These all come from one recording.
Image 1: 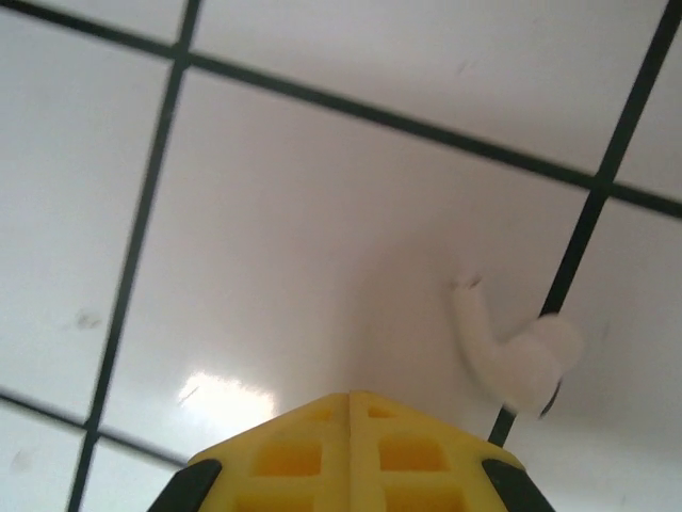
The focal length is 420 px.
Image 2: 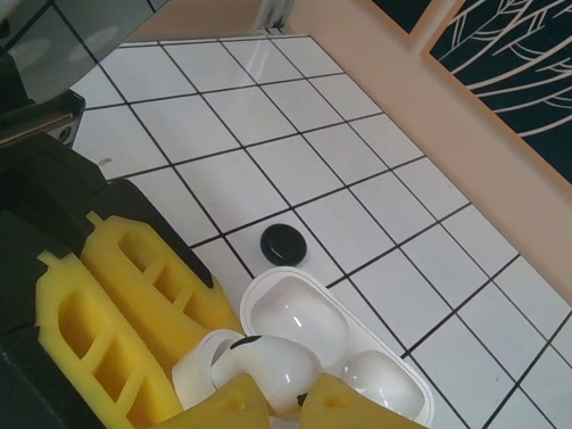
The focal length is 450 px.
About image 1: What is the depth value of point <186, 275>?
about 4.1 inches
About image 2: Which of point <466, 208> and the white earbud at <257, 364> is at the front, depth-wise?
the white earbud at <257, 364>
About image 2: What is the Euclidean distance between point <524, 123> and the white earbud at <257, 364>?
about 24.7 inches
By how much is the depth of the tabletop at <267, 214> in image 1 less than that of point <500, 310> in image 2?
17.8 inches
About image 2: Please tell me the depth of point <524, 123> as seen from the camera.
about 23.9 inches
